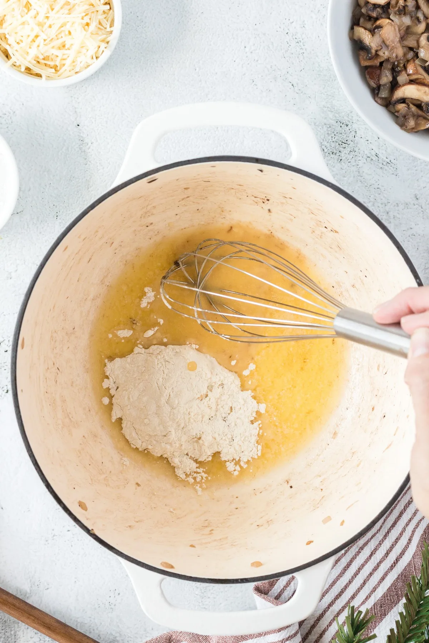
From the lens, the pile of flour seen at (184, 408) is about 0.480 m away.
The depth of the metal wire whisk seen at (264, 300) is 0.472 m.
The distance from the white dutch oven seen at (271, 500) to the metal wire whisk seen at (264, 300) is 0.136 m.
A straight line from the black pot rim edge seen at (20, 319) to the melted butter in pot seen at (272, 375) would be 0.181 m long.
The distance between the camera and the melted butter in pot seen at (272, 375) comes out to 0.487 m.
